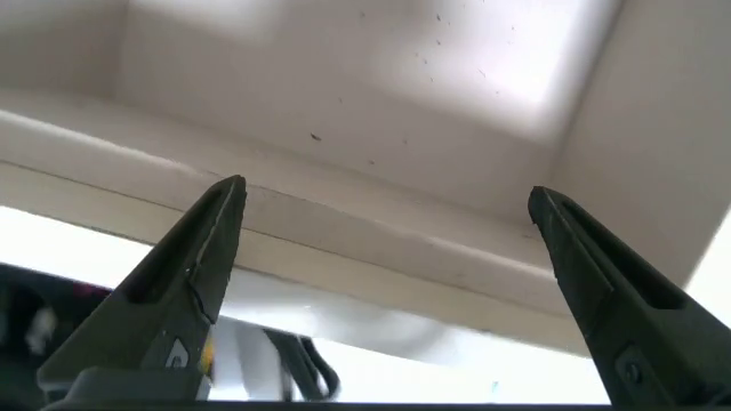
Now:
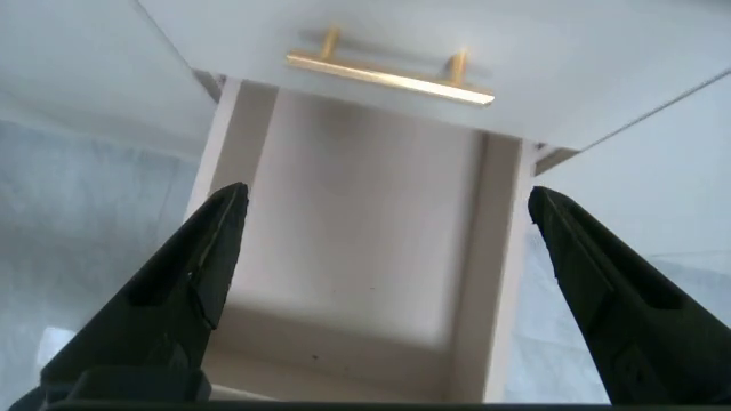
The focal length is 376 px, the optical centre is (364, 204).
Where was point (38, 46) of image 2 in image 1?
out of view
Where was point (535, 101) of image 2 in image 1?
out of view
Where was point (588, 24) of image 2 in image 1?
out of view
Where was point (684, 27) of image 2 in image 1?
out of view
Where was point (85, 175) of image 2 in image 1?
out of view
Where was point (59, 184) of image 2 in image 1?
out of view
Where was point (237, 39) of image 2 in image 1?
out of view
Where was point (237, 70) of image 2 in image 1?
out of view
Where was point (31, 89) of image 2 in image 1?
out of view
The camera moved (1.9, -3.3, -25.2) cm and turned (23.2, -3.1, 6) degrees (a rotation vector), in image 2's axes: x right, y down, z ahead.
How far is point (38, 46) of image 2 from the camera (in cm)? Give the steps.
In image 1: out of view, so can't triangulate
Depth ≈ 40.0 cm
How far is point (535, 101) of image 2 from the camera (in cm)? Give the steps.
In image 1: out of view, so can't triangulate
Depth ≈ 32.8 cm
